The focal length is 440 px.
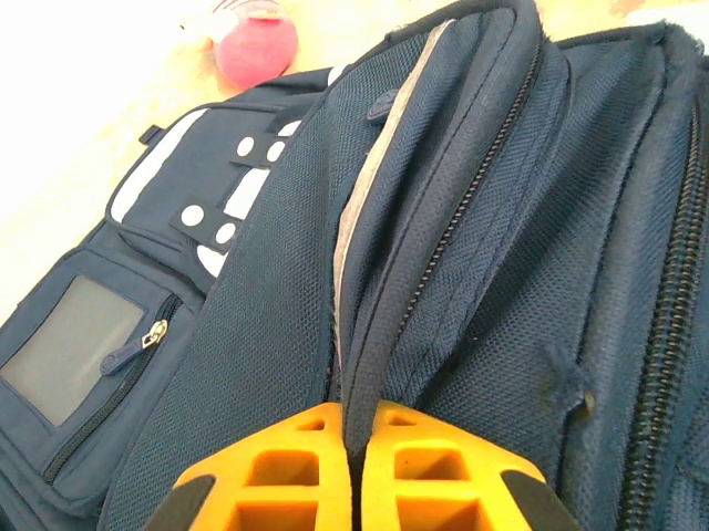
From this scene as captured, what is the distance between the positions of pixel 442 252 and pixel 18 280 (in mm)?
453

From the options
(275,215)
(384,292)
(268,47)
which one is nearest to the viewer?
(384,292)

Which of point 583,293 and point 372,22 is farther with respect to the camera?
point 372,22

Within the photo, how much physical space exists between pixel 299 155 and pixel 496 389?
0.101m

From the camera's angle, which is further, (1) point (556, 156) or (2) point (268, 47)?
(2) point (268, 47)

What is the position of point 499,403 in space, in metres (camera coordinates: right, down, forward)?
(0.031, 0.029, 0.089)

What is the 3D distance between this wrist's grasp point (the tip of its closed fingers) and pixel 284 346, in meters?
0.042

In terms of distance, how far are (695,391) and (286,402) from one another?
0.308 ft

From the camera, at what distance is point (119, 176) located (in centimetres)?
44.4

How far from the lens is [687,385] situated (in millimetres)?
83

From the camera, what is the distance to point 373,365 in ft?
0.252

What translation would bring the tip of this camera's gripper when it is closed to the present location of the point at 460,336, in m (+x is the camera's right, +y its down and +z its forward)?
(0.022, -0.019, 0.001)

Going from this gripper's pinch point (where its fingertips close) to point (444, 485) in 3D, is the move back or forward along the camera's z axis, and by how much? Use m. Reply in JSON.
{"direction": "back", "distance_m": 0.033}

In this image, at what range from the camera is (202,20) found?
41.1 cm

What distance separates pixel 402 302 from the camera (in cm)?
8.1

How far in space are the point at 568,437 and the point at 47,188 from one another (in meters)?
0.550

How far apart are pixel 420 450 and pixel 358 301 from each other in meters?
0.030

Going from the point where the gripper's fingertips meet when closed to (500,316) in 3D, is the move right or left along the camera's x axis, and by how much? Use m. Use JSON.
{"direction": "right", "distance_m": 0.032}

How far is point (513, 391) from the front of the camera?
89 mm

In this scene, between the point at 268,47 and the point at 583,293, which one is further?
the point at 268,47

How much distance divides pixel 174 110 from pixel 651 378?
511mm

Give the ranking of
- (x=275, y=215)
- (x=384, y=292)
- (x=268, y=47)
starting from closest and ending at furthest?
(x=384, y=292), (x=275, y=215), (x=268, y=47)

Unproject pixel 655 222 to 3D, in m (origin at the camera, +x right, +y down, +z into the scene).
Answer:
(0.067, -0.009, 0.094)

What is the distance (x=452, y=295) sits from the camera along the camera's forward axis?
0.304 ft

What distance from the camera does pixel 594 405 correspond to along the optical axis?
81 mm

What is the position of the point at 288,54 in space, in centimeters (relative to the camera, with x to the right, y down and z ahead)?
(-6.4, -21.7, 44.5)

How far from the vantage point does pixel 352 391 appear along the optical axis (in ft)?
0.249
